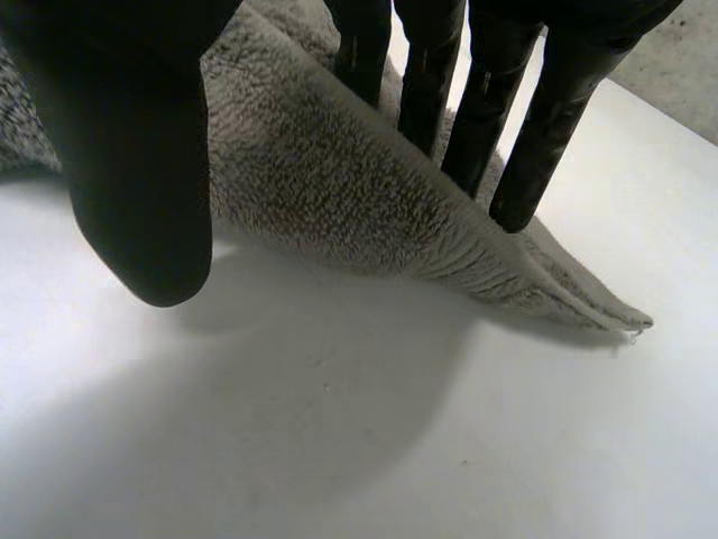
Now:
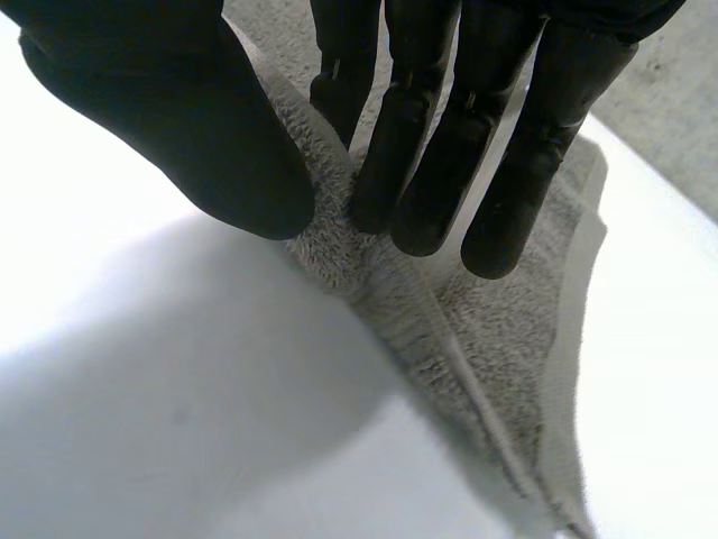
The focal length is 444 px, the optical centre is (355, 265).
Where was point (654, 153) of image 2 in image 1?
[690, 114]
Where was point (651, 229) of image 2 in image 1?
[699, 196]
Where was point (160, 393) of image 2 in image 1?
[223, 442]
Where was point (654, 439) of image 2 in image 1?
out of view
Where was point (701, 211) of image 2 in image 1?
out of view
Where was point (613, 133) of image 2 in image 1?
[641, 99]
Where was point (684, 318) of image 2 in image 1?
out of view
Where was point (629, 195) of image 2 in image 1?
[670, 164]
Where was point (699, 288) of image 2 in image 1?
out of view
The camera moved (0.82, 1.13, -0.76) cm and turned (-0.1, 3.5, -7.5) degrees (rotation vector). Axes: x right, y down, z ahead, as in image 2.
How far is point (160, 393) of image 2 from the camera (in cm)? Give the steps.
Same point in image 1: (223, 442)
Lens distortion: small
With the camera's turn undone = (223, 442) rotated by (0.1, -3.5, 7.5) degrees = (170, 424)
Disparity in y = 424 - 393 = 31 px
Pixels from centre = 424 - 265 = 159 px
Depth = (focal length * move down - pixels from centre * move ahead) / disparity = (444 * 1.13 - 159 * (-0.76)) / 31 = (501.72 - (-120.84)) / 31 = 622.56 / 31 = 20.1 cm
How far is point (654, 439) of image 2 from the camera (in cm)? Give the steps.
Same point in image 1: out of view, so can't triangulate
Depth by eye ≈ 29.8 cm
